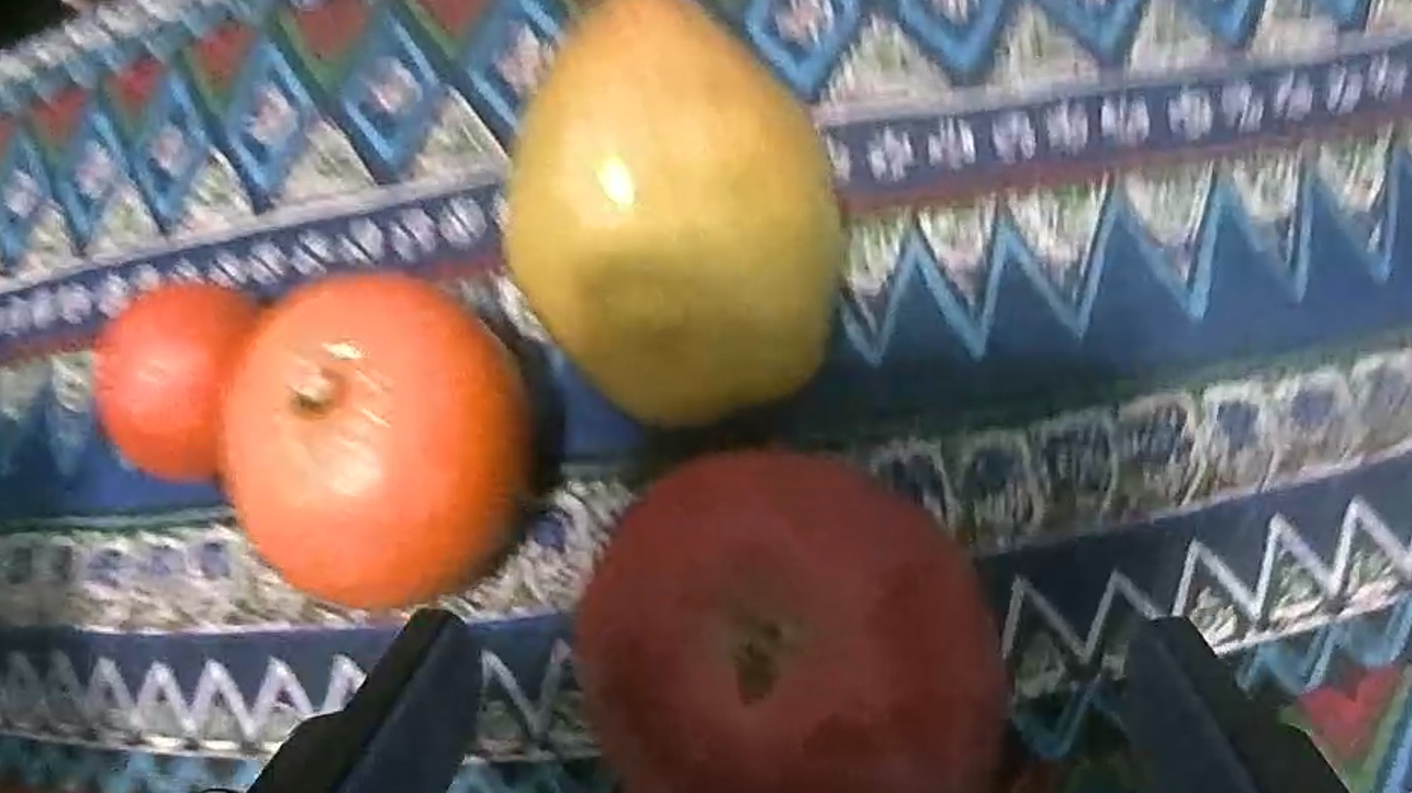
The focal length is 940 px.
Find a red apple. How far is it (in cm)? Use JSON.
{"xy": [793, 684], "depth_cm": 12.1}
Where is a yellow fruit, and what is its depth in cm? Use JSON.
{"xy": [675, 212], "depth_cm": 14.7}
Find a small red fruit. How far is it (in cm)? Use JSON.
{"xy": [162, 363], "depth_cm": 16.1}
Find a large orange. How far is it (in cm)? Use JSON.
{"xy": [373, 451], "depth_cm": 14.4}
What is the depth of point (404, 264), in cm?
20.8
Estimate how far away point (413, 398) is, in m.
0.148
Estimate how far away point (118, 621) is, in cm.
18.1
